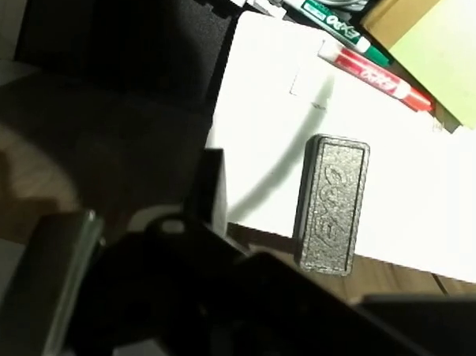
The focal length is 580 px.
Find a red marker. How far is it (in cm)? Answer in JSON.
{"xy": [376, 76], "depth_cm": 56.0}
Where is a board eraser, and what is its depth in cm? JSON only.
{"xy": [332, 207], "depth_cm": 55.3}
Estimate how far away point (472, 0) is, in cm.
52.2
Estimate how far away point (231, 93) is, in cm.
56.2
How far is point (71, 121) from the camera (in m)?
1.205
